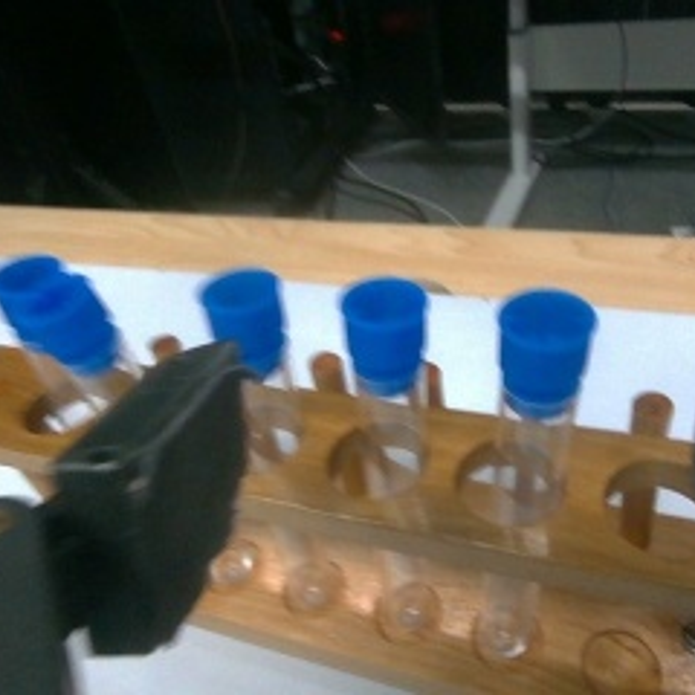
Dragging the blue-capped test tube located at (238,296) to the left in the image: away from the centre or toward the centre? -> away from the centre
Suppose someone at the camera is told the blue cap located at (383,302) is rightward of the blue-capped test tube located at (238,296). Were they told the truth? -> yes
